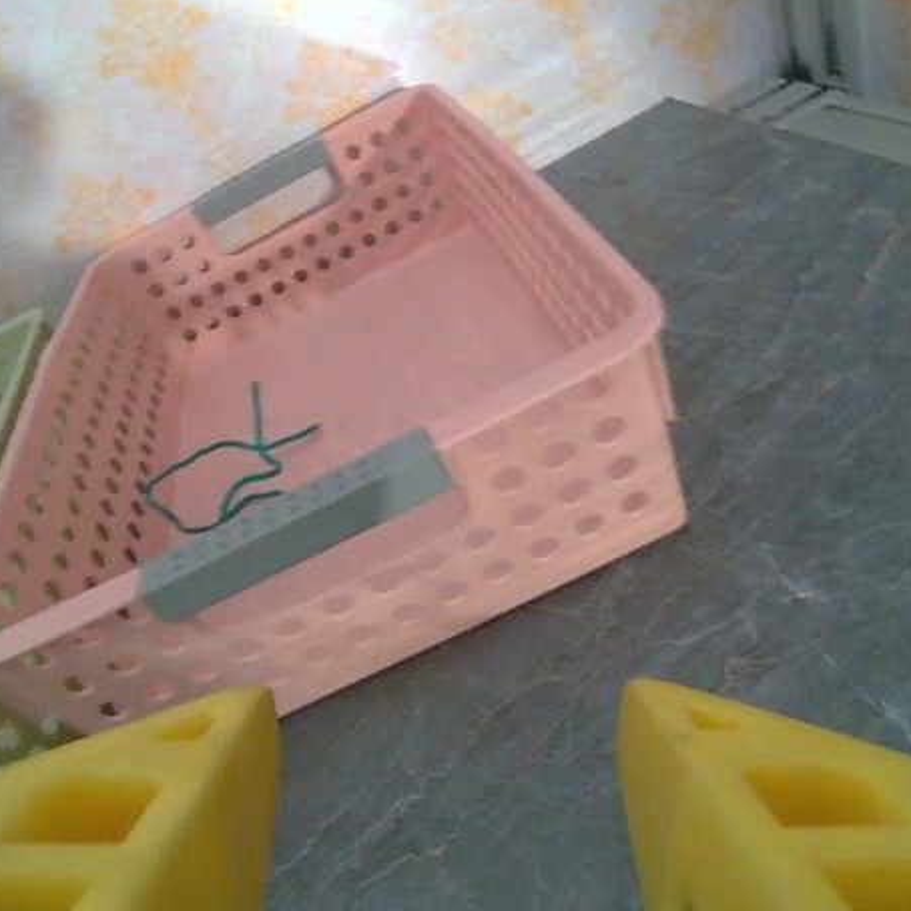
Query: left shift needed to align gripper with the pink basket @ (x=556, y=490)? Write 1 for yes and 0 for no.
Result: 0
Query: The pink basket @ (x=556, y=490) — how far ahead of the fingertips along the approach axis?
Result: 4.5 inches
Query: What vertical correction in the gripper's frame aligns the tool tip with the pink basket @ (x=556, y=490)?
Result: 1.5 inches down
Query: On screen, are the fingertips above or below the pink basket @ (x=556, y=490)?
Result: below
